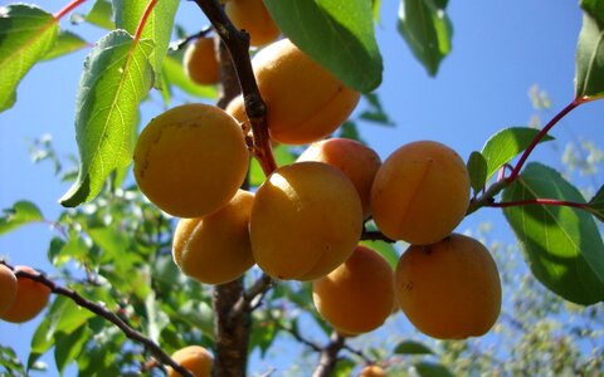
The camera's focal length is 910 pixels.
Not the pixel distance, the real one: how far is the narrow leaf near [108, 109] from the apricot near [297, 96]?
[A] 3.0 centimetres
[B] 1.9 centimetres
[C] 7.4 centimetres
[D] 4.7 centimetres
[C] 7.4 centimetres

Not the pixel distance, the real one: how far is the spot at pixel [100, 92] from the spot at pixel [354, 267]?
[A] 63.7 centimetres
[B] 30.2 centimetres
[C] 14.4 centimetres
[C] 14.4 centimetres

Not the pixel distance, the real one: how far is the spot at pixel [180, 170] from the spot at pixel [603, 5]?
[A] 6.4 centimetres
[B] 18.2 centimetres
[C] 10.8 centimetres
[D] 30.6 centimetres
[B] 18.2 centimetres

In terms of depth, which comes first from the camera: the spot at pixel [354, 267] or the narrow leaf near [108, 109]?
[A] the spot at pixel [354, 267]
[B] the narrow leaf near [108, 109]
[B] the narrow leaf near [108, 109]

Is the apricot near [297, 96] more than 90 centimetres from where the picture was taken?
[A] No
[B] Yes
[A] No

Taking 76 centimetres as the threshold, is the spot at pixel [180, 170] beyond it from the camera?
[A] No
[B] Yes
[A] No

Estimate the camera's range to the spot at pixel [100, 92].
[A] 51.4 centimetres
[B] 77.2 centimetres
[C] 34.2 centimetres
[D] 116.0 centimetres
[C] 34.2 centimetres

